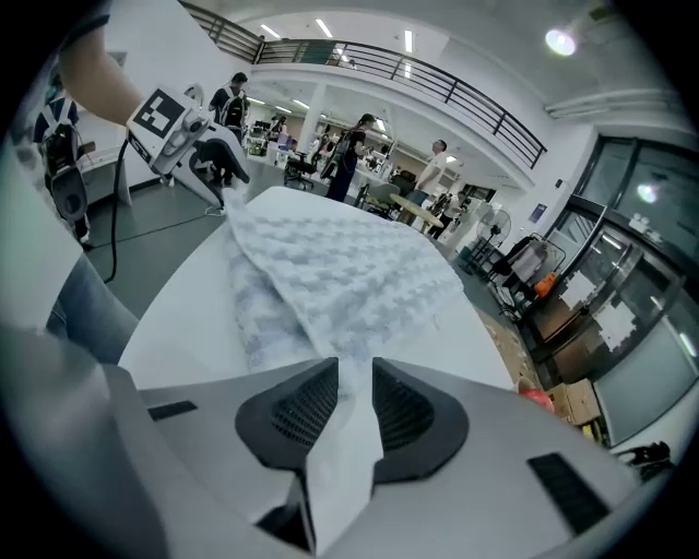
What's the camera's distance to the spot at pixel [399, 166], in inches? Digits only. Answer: 189.5
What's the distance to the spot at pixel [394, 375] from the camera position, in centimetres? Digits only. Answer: 8.2
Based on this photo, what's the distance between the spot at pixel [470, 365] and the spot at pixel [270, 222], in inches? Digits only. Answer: 18.0
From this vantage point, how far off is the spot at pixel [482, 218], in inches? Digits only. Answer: 134.6
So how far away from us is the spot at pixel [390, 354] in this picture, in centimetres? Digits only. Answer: 19.1
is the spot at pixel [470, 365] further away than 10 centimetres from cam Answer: Yes.
